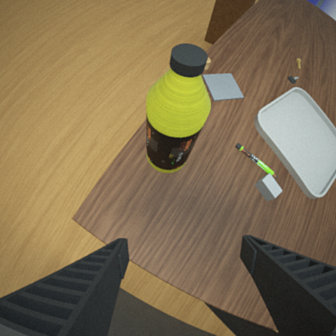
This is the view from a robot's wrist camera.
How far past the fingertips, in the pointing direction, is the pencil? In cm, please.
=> 23.4 centimetres.
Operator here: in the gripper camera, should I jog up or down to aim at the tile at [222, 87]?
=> Up.
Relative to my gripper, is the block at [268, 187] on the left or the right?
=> Right.
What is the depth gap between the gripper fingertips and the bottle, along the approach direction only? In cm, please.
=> 7.8 centimetres.
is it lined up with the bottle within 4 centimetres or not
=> No.
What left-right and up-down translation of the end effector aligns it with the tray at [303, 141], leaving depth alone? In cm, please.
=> 28.2 centimetres right, then 7.5 centimetres up.
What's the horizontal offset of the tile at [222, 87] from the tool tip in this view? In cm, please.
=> 10.4 centimetres right.
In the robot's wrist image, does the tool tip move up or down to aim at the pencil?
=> Up.
